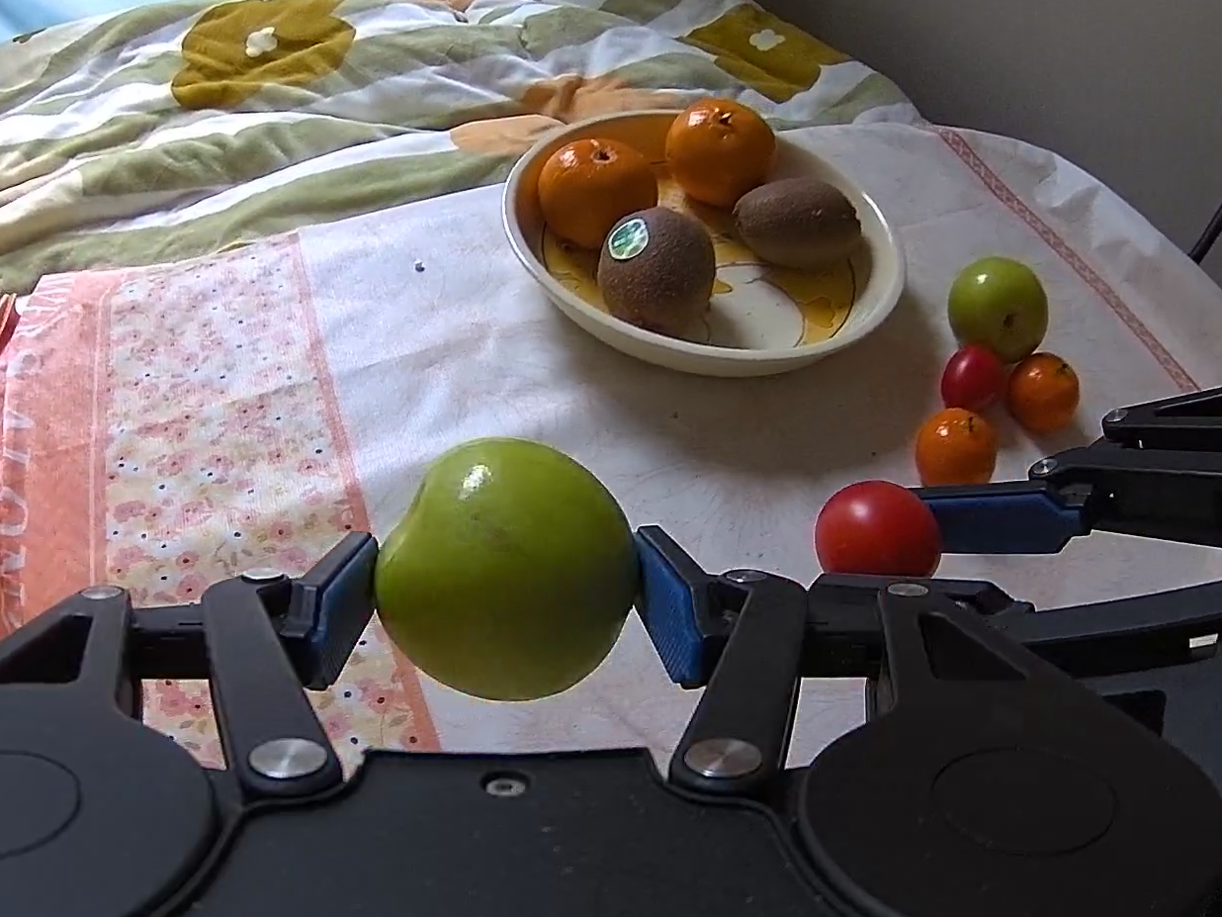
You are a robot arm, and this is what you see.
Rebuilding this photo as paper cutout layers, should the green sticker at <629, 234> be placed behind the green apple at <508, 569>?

yes

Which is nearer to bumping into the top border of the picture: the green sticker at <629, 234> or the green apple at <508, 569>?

the green sticker

